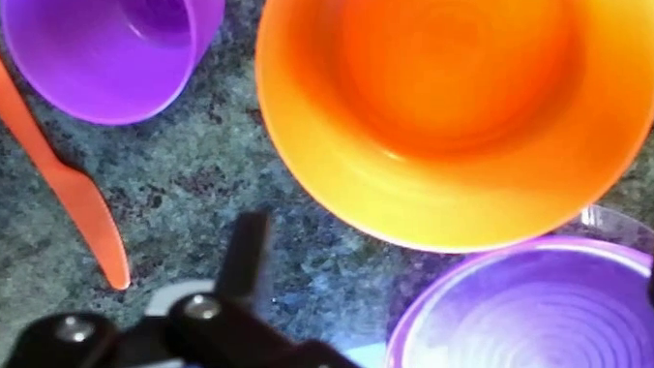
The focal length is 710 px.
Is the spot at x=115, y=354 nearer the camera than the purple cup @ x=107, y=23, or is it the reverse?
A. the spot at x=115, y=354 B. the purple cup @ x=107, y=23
A.
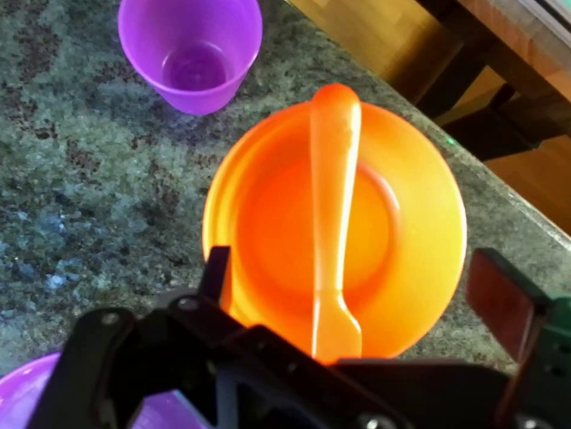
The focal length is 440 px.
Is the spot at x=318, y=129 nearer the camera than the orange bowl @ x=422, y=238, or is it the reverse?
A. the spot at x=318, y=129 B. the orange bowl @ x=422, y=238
A.
